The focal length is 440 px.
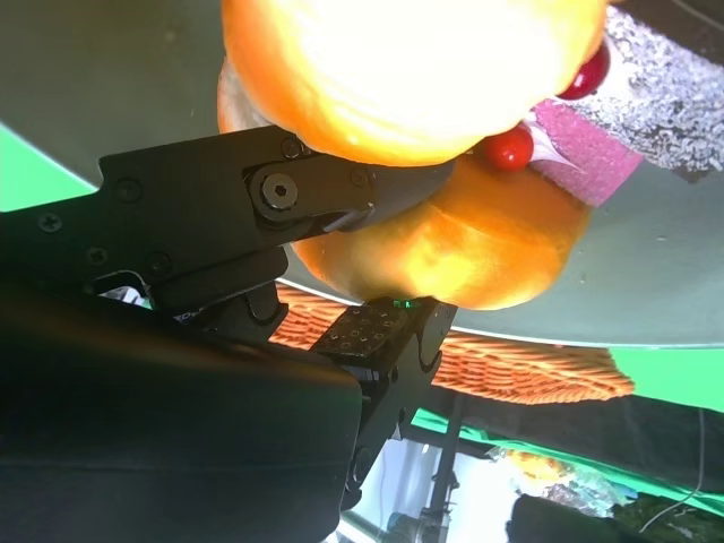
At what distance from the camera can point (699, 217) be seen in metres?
0.130

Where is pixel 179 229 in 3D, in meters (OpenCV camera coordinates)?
(-0.040, -0.009, 0.092)

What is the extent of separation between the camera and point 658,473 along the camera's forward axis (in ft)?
2.659

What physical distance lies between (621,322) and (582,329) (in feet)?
0.041

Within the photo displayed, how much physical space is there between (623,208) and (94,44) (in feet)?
0.560

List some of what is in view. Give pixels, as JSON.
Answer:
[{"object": "bread", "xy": [474, 250]}]

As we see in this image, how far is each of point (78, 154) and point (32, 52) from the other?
0.029m

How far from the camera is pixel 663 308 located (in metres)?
0.130

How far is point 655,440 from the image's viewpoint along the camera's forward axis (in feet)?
2.698

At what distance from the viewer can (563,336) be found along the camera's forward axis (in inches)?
5.88

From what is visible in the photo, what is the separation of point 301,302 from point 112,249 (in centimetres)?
13.9

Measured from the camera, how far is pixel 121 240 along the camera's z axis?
87 millimetres

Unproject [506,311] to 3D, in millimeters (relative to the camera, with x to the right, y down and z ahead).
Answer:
(51, 15, 164)

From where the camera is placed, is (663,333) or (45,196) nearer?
(663,333)

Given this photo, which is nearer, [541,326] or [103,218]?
[103,218]

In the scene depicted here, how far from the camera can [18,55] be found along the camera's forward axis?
111 mm

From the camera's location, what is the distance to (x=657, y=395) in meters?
0.561

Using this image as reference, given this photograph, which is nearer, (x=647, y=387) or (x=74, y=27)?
(x=74, y=27)
